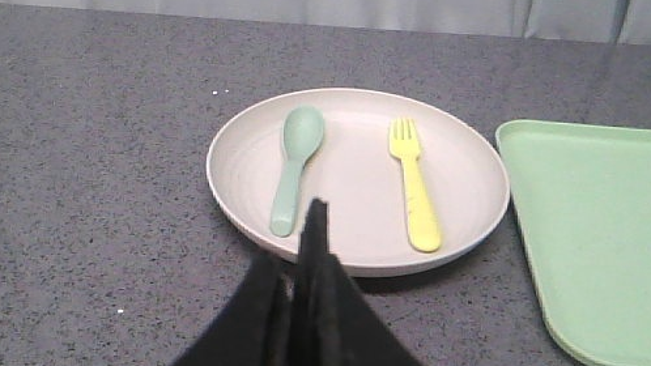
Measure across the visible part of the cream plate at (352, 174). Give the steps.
True span ~ 22.0 cm
Opposite edges: (210, 148), (502, 214)
Apparent span = sqrt((502 - 210)**2 + (214 - 148)**2) = 299 px
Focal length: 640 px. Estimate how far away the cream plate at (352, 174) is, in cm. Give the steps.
Depth = focal length * true span / apparent span = 640 * 22.0 / 299 = 47.1 cm
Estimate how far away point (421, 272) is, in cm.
43.4
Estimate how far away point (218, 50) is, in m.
0.715
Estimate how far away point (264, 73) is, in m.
0.671
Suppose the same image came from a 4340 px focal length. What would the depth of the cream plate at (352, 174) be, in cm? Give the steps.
Depth = focal length * true span / apparent span = 4340 * 22.0 / 299 = 319.3 cm
